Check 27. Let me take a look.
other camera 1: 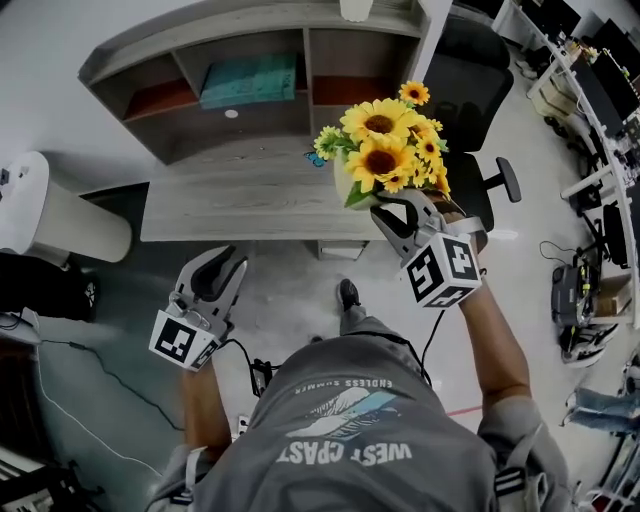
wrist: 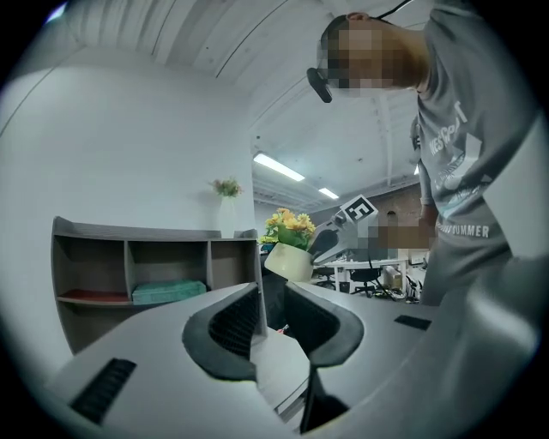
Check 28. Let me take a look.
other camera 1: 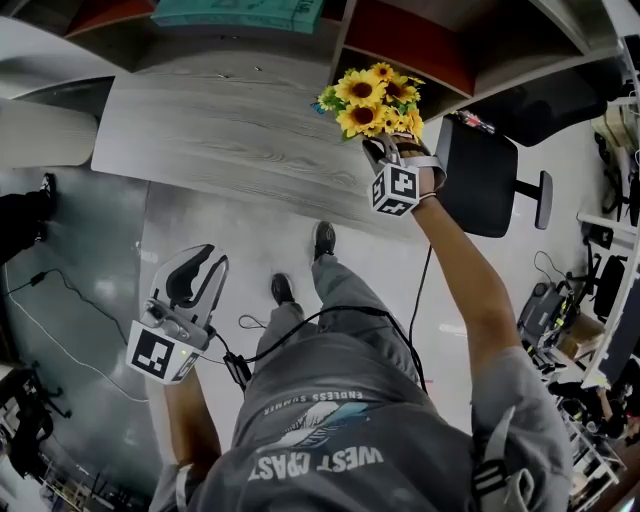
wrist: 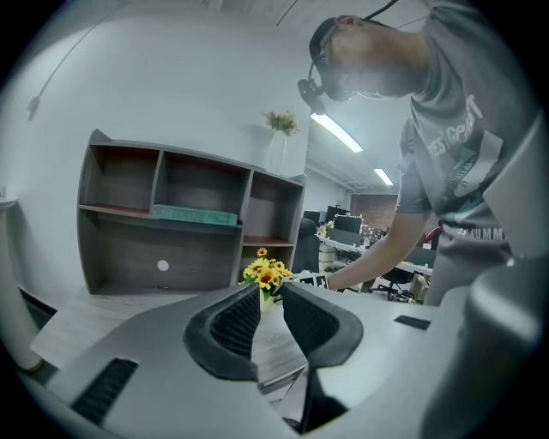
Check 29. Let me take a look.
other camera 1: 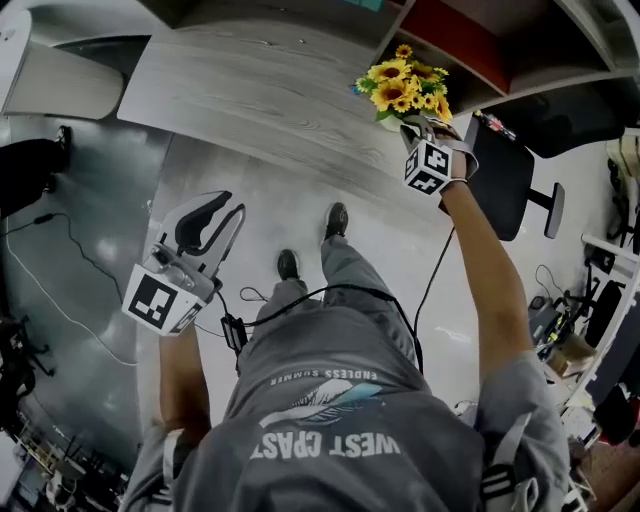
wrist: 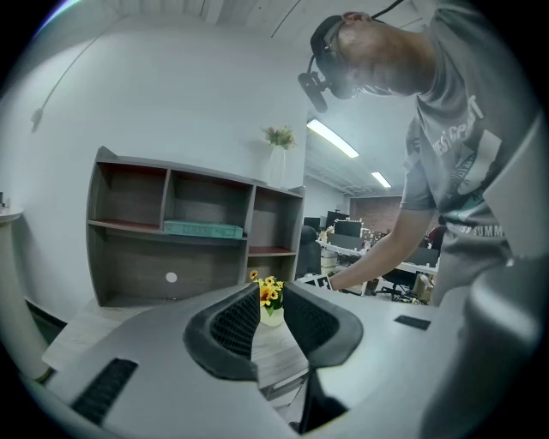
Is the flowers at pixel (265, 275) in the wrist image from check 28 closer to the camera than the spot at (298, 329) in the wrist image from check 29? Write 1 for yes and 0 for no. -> 0
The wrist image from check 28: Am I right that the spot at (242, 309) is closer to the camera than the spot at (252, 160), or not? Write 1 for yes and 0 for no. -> 1
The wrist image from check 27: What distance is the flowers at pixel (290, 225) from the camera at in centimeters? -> 31 cm
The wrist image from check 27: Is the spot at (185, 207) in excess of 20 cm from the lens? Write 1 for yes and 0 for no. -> 1
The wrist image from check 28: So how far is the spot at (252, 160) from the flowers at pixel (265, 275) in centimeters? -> 39 cm
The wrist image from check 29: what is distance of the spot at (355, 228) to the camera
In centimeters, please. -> 174 cm
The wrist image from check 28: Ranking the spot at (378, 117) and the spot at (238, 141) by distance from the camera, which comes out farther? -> the spot at (378, 117)
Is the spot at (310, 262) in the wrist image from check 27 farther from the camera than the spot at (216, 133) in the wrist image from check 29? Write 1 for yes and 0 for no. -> 0
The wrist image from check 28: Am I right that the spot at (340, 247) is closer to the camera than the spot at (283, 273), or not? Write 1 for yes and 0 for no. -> 0
